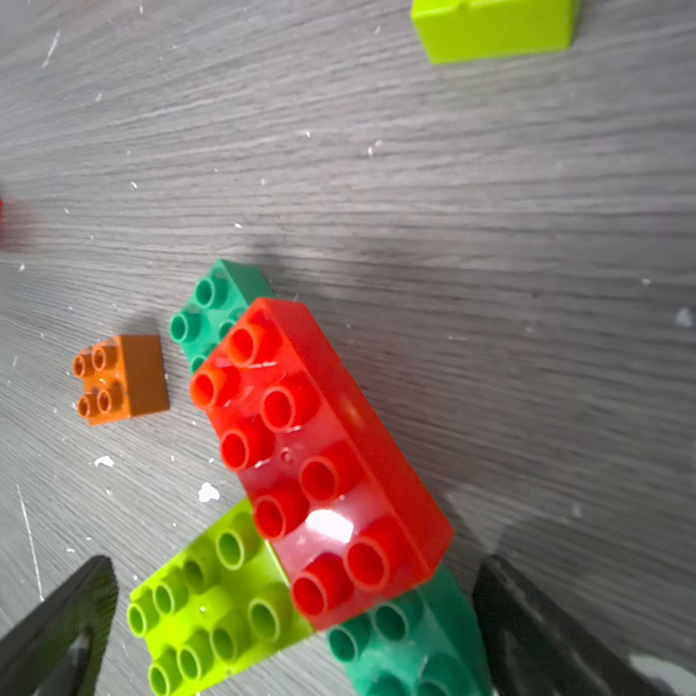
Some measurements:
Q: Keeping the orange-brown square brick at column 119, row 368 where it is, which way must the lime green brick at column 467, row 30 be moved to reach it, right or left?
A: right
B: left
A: B
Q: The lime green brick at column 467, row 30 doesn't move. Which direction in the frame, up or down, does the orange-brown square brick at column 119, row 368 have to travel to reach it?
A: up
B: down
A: A
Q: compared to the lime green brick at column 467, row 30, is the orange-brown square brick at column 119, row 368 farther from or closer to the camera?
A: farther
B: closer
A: A
